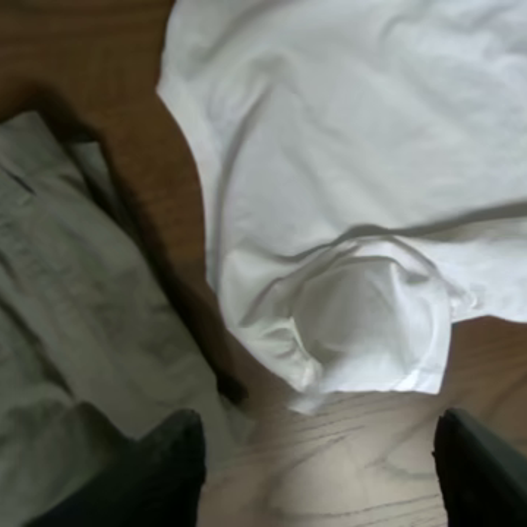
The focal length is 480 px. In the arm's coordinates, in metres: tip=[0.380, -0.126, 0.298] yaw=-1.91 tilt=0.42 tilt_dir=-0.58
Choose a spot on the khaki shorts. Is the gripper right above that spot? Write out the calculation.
Khaki shorts: at (27, 359)
Going straight down, the gripper lands at: (280, 287)
Gap right in the image ≈ -0.164 m
Gap up in the image ≈ -0.039 m
Image right, in the arm's axes = (cos(yaw), sin(yaw)) = (cos(-1.91), sin(-1.91)) = (-0.333, -0.943)
Image up, in the arm's axes = (-sin(yaw), cos(yaw)) = (0.943, -0.333)
Move = gap right × image right + gap up × image up = -0.164 × (-0.333, -0.943) + (-0.039) × (0.943, -0.333) = (0.018, 0.168) m
Goal = tip + move = (0.380, -0.126) + (0.018, 0.168) = (0.398, 0.042) m
Distance to move = √(0.018² + 0.168²) = 0.169 m
Lined up (within 0.02 m)? 0.169 ≥ 0.02, so no
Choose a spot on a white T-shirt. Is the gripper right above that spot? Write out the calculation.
White T-shirt: at (501, 158)
Going straight down, the gripper lands at: (280, 287)
Gap right in the image ≈ 0.188 m
Gap up in the image ≈ 0.112 m
Image right, in the arm's axes = (cos(yaw), sin(yaw)) = (cos(-1.91), sin(-1.91)) = (-0.333, -0.943)
Image up, in the arm's axes = (-sin(yaw), cos(yaw)) = (0.943, -0.333)
Move = gap right × image right + gap up × image up = 0.188 × (-0.333, -0.943) + 0.112 × (0.943, -0.333) = (0.043, -0.215) m
Goal = tip + move = (0.380, -0.126) + (0.043, -0.215) = (0.423, -0.341) m
Distance to move = √(0.043² + (-0.215)²) = 0.219 m
Lined up (within 0.02 m)? 0.219 ≥ 0.02, so no
